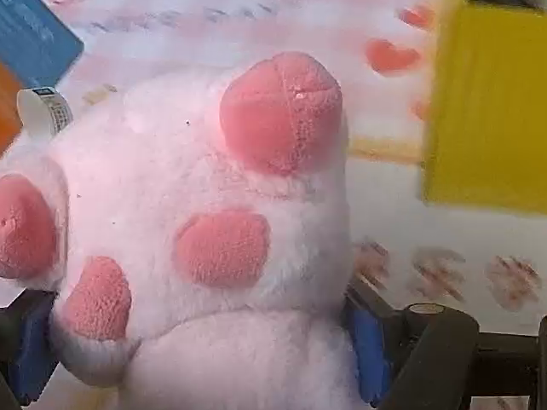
To grasp the pink plush paw @ <282, 112>, the gripper must open about 0.8 in.
